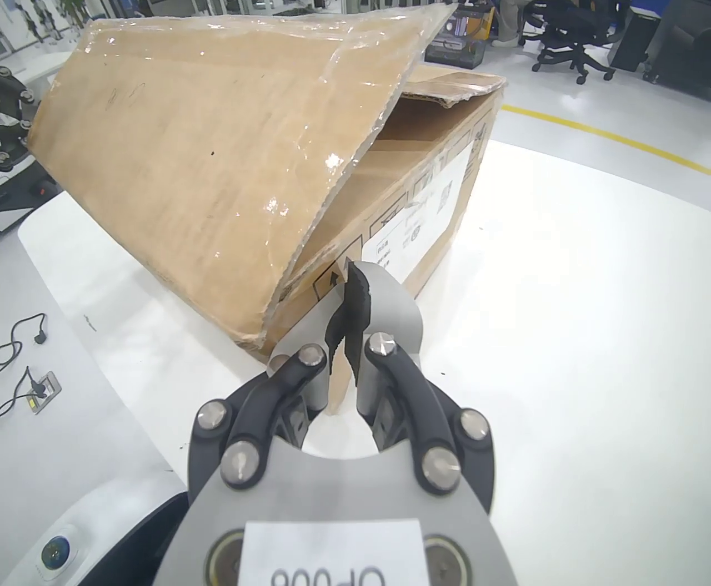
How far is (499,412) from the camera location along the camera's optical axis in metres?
0.211

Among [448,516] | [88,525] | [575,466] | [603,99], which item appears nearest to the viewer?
[448,516]

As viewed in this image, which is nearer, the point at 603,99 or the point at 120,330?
the point at 120,330

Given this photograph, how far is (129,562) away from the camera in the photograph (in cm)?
33.6

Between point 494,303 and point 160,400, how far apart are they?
333mm

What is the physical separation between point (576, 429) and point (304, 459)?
25.2cm

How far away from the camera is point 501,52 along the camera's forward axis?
2.369m

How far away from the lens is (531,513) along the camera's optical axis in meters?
0.174

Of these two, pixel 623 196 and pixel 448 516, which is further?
pixel 623 196

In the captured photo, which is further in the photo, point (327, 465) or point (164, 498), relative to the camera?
point (164, 498)

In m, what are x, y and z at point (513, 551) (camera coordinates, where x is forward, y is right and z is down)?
(0.163, 0.117, 0.178)

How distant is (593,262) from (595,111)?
92.90 inches

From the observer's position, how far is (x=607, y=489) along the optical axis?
0.174 metres

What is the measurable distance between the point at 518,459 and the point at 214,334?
29.1 cm

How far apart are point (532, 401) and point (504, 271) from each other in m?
0.135

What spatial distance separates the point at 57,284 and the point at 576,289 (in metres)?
0.629

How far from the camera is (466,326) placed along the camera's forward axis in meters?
0.254

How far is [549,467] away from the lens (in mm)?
187

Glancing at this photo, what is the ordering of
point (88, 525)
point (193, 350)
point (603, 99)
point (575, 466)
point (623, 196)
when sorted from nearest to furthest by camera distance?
point (575, 466), point (193, 350), point (623, 196), point (88, 525), point (603, 99)

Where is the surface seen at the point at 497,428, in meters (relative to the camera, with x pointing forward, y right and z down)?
(0.206, 0.124, 0.113)

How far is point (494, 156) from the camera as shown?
1.314 feet

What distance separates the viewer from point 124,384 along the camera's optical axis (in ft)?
0.832

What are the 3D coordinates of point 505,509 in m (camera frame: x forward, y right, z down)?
(0.177, 0.117, 0.158)
